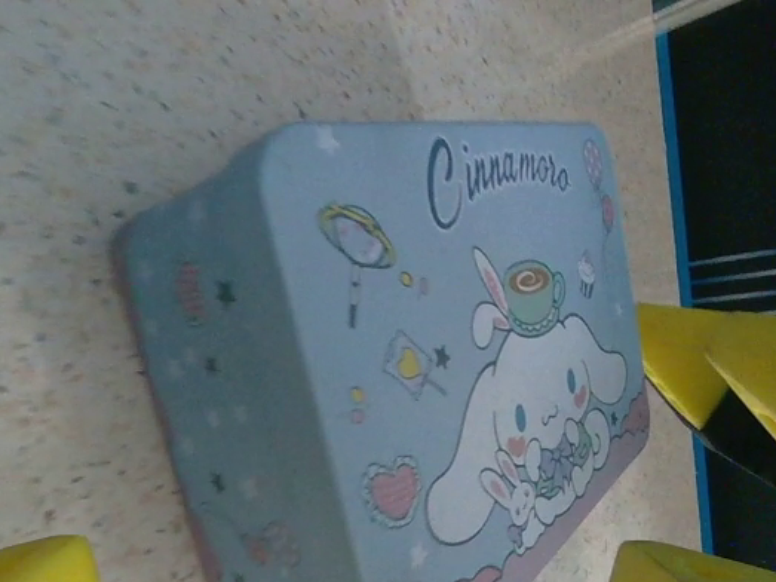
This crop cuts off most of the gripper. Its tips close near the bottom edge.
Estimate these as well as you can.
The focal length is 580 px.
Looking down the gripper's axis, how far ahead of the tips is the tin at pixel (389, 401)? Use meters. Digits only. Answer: 0.040
